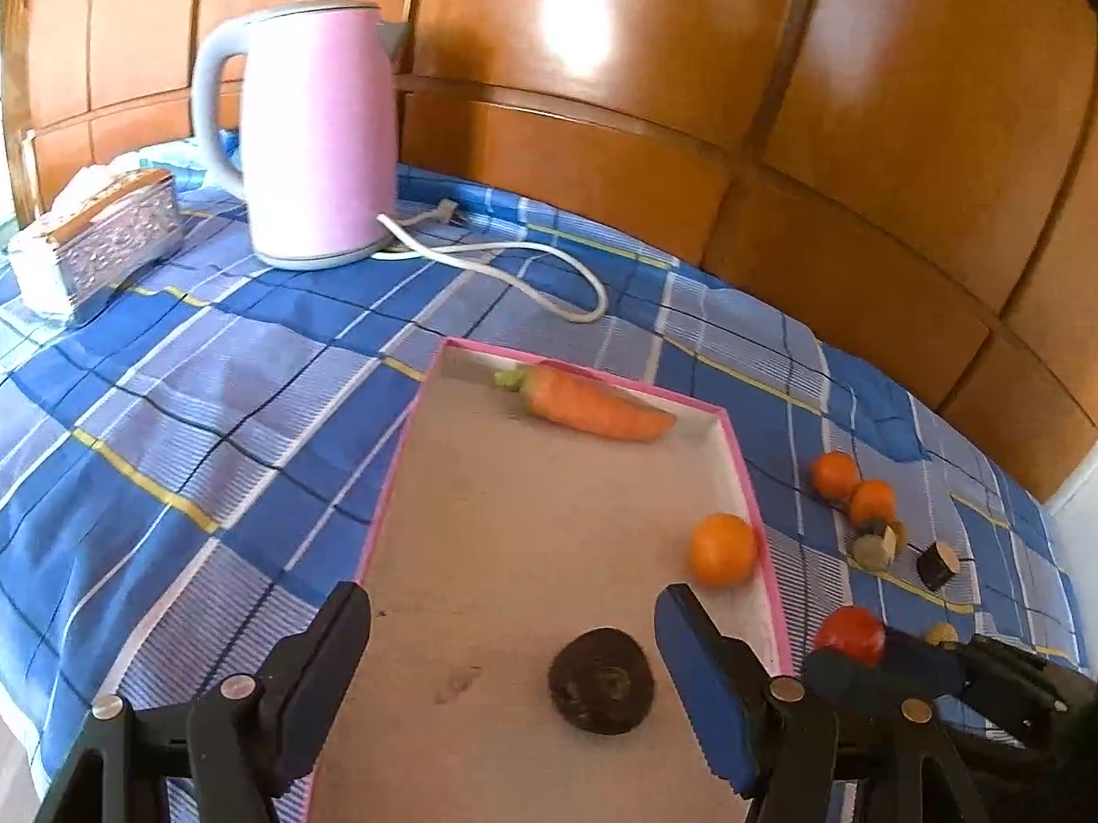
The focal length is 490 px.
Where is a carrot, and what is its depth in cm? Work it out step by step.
Position in the image: (574, 402)
Opposite edges: (574, 428), (591, 380)
Span in the image = sqrt((591 - 574)**2 + (428 - 380)**2) = 51 px
True span ~ 3.0 cm
Distance from the camera = focal length * true span / span in the image = 490 * 3.0 / 51 = 28.8 cm
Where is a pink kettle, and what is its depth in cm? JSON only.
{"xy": [315, 181], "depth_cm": 32.8}
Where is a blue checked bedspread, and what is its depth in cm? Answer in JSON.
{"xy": [135, 498], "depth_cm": 20.4}
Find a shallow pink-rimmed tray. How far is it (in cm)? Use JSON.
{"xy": [460, 812], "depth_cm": 14.5}
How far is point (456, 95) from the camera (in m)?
0.423
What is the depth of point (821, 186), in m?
0.365
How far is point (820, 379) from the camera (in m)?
0.391
